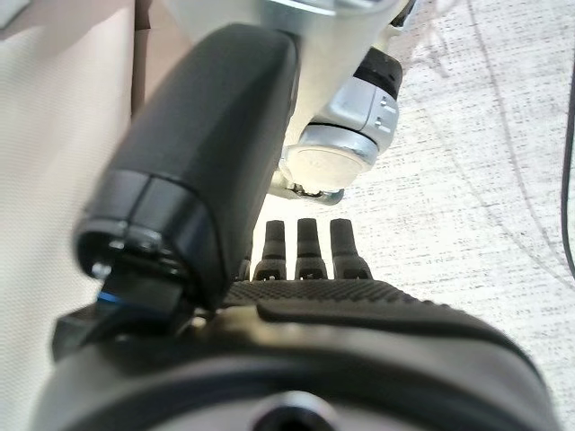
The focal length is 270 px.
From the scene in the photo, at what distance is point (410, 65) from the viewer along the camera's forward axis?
56.2 centimetres

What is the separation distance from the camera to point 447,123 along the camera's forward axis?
1.803 feet

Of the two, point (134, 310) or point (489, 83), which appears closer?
point (134, 310)

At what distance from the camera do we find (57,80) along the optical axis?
12.13 inches

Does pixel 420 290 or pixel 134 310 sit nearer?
pixel 134 310

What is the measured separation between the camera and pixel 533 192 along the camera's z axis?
0.518 meters

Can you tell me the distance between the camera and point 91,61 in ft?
1.118

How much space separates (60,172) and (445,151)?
64.6 centimetres

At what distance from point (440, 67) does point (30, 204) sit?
0.713 meters

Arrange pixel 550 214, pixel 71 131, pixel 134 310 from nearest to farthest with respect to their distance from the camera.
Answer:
1. pixel 134 310
2. pixel 71 131
3. pixel 550 214

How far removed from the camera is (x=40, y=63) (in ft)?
0.971

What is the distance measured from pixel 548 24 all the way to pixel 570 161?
0.269 meters

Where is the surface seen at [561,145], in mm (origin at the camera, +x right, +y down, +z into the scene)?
(566, -131, 510)

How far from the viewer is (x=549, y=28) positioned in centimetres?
50.7

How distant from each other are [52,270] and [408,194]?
0.599 meters

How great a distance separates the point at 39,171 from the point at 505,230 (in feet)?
2.452

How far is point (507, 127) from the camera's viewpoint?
1.731 feet

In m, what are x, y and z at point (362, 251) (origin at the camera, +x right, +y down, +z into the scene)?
(0.209, 0.081, 0.584)

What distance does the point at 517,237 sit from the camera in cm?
52.2

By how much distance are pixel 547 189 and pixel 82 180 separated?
2.553ft

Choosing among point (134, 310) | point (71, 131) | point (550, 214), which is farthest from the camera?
point (550, 214)

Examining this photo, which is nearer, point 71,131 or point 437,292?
point 71,131

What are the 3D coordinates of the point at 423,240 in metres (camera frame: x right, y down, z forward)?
(0.324, 0.053, 0.558)
